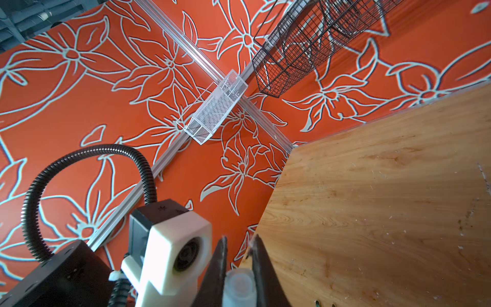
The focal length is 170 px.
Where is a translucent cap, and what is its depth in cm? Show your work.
Pixel: (239, 285)
Edge pixels: (223, 287), (256, 287)
Apparent size = 256 − 223 = 33 px
True size ≈ 1.2 cm
Depth = focal length × true size / apparent size = 170 × 1.2 / 33 = 6.2 cm
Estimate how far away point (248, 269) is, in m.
0.070
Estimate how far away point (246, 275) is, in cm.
6.7
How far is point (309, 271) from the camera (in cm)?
39.5
